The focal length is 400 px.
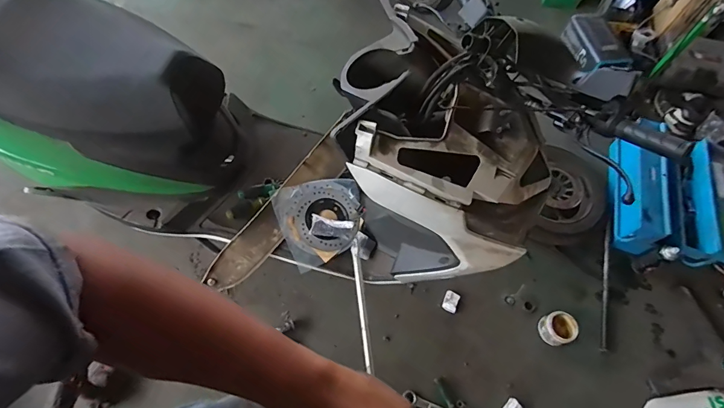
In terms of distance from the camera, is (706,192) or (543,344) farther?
(706,192)

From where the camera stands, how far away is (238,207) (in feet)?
3.49

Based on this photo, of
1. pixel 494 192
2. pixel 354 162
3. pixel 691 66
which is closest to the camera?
pixel 354 162

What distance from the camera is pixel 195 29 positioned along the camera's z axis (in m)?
2.00

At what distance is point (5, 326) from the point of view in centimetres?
21.4

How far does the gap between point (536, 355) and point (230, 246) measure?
3.575 feet

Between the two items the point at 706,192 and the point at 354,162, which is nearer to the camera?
the point at 354,162

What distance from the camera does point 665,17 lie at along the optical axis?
189.8 centimetres

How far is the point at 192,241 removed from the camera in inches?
57.90

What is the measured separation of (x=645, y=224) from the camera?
1.49m

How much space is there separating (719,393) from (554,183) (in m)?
0.88

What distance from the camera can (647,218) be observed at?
1497mm

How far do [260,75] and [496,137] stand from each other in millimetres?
1492

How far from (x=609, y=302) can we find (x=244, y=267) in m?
1.31

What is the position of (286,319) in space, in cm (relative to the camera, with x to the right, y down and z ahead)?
(-25.7, 39.5, 136.3)

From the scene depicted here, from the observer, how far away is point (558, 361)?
55.37 inches

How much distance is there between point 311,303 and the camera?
1.39m

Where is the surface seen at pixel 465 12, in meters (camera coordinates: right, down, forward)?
(0.230, -0.427, 0.887)

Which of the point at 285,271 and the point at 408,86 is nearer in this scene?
the point at 408,86

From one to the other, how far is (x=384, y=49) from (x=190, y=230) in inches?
26.86

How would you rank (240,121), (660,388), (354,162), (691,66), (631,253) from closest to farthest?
(354,162)
(240,121)
(660,388)
(631,253)
(691,66)

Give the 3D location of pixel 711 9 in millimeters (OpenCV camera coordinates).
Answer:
(1342, -748, 1531)

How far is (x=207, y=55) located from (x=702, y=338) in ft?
7.79
